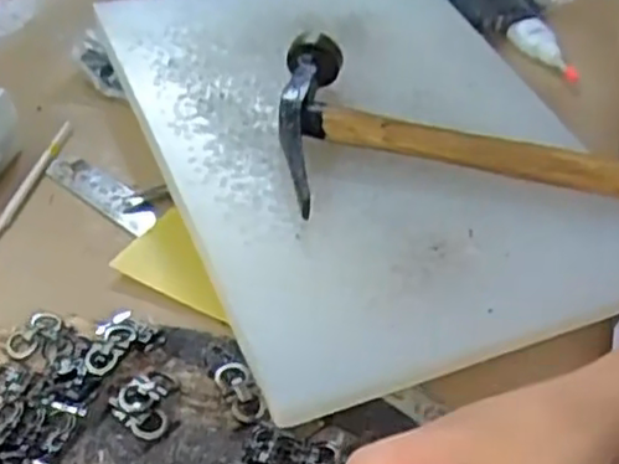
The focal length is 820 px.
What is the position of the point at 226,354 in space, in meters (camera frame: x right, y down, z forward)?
(-0.041, 0.061, 0.411)

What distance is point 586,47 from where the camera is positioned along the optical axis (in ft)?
2.334

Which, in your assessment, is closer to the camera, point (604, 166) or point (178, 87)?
point (604, 166)

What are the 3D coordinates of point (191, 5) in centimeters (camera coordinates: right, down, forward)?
(-8.6, -16.7, 62.6)

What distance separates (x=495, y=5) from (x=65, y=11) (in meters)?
0.368

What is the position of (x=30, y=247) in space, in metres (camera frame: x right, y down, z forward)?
(-0.166, 0.010, 0.508)

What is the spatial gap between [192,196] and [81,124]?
0.186m

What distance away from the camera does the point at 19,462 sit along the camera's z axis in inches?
14.58

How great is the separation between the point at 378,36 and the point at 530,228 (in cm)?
22.8

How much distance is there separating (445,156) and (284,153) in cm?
9.7

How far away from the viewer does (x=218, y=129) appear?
0.516m

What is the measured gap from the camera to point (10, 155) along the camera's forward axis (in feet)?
1.871

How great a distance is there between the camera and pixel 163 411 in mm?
390

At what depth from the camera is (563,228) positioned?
0.471 m

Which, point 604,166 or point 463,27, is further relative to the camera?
point 463,27

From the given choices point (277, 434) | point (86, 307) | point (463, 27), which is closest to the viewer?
point (277, 434)

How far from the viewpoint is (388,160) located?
495mm

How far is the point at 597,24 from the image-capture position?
0.722 meters

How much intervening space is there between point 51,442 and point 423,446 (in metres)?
0.199

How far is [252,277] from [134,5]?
0.277 m

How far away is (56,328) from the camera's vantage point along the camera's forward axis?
1.396 ft

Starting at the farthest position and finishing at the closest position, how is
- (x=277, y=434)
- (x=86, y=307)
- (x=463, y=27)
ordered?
1. (x=463, y=27)
2. (x=86, y=307)
3. (x=277, y=434)
